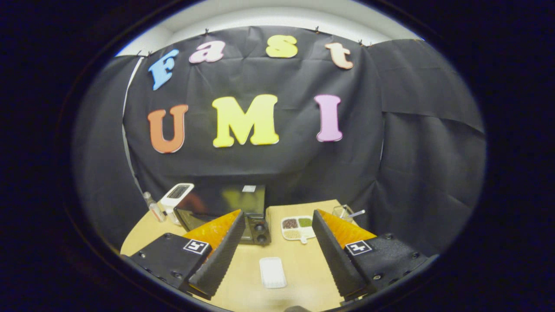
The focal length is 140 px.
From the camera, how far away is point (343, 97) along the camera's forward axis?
2.219 feet

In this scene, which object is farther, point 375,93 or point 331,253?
point 375,93

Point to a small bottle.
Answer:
[154,208]

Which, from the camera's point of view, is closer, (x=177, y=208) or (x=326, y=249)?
(x=326, y=249)

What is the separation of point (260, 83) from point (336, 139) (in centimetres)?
54.6

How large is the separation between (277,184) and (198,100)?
0.709 metres

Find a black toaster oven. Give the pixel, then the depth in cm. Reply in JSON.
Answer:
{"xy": [227, 200], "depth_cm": 45.2}

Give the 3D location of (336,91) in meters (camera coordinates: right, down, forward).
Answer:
(0.315, -0.443, 0.667)

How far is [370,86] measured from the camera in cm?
66.9

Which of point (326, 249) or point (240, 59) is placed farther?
point (240, 59)

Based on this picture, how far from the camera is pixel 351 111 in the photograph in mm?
711

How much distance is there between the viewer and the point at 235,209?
401 millimetres

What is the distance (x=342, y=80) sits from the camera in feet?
2.134

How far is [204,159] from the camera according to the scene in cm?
68.6

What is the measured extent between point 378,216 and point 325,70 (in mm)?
1191

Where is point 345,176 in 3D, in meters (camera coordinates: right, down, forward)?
(0.407, 0.129, 0.811)

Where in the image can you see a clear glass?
(343,211)

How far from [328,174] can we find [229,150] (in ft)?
1.919

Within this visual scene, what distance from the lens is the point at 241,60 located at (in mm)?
569

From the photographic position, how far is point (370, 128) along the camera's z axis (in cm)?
74.6

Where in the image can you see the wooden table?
(304, 264)

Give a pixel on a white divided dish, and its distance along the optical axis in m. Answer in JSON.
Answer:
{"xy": [298, 228], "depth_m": 0.528}
